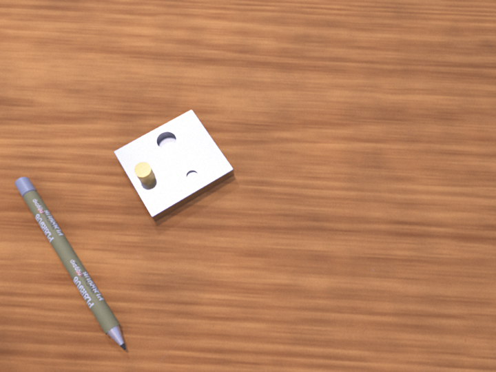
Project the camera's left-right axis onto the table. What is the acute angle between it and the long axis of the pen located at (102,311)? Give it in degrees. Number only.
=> 52
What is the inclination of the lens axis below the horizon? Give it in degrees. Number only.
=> 68
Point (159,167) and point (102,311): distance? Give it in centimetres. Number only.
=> 10
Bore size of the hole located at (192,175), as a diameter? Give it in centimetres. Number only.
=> 1
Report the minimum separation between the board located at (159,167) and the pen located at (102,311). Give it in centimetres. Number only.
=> 6
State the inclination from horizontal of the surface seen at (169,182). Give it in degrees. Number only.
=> 0
